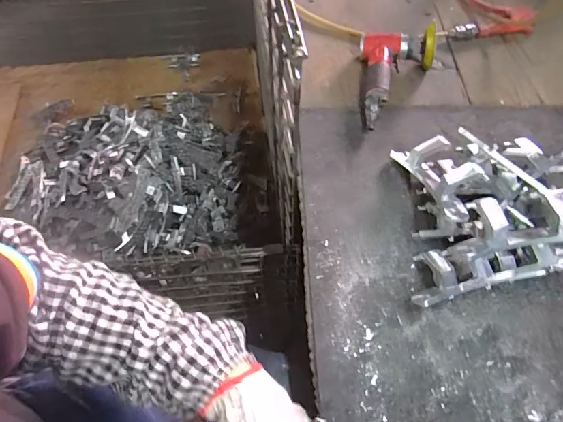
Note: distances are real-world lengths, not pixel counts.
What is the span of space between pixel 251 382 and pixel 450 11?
73.8 centimetres

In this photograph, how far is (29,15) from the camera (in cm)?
131.6

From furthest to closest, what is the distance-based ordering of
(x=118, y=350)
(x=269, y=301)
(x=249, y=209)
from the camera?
(x=249, y=209), (x=269, y=301), (x=118, y=350)

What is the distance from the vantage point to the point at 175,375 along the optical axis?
294 mm

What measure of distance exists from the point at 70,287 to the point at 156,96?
1.147 m

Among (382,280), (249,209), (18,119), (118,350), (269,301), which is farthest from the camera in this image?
(18,119)

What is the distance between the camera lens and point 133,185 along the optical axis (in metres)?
0.934

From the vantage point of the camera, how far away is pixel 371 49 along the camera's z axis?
61.4 centimetres

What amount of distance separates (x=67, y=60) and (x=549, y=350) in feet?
5.309

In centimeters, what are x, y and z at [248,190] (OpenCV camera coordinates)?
(-9.3, -5.8, 111.8)

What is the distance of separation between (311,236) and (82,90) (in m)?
1.218

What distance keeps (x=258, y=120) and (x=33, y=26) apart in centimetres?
83.7

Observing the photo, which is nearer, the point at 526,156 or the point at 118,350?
the point at 118,350

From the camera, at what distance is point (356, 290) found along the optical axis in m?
0.458

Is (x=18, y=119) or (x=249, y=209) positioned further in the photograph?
(x=18, y=119)

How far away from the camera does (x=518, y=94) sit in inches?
25.13

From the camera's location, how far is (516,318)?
437 millimetres

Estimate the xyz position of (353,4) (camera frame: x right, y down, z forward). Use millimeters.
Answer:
(133, -383, 736)

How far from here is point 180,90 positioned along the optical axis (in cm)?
137.1

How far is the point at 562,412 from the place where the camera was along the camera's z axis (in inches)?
15.47

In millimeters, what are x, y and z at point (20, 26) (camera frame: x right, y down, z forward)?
(-875, -621, 1334)

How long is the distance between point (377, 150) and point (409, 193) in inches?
3.10

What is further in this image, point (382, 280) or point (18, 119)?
point (18, 119)
